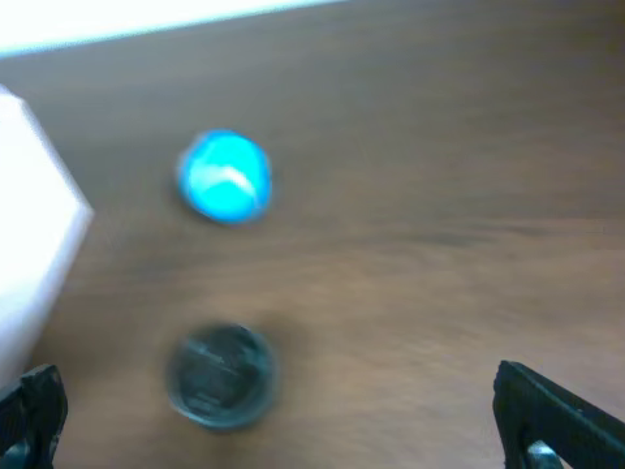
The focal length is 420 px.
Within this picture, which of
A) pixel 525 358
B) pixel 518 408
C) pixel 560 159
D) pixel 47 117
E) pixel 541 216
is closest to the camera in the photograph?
pixel 518 408

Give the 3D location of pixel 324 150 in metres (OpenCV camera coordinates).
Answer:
(0.010, -0.070, 0.355)

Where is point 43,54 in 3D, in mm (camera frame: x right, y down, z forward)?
(-350, -236, 513)

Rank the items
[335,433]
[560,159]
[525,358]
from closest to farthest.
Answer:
[335,433]
[525,358]
[560,159]

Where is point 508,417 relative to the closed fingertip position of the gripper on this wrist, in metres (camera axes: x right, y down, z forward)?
(0.051, 0.004, -0.001)

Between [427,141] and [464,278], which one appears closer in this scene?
[464,278]

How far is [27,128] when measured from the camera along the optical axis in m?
0.246

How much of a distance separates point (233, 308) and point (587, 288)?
209mm

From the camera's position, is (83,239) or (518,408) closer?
(518,408)

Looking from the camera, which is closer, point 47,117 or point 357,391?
point 357,391

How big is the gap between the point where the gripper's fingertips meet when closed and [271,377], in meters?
0.142

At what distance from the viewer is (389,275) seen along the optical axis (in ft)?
0.890

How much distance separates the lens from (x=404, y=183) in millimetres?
327

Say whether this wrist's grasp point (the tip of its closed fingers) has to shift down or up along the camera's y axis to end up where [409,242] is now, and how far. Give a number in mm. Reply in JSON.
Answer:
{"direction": "up", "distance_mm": 29}

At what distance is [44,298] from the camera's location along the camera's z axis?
0.264 metres

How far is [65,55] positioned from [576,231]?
57.7 centimetres

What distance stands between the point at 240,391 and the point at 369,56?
38.0cm

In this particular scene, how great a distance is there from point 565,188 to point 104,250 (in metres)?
0.332

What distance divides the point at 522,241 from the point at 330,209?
0.127 m

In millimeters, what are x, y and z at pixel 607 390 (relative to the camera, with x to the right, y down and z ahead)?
(145, 77, 223)

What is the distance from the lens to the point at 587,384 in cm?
22.5

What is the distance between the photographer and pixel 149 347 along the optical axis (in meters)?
0.243

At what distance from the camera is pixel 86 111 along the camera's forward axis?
16.33 inches

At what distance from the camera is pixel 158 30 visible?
529mm

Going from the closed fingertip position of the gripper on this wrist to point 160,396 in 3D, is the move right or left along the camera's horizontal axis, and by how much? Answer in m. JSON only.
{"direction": "left", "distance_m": 0.073}

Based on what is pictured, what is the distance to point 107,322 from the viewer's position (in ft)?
0.832

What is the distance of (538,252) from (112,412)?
0.271 m
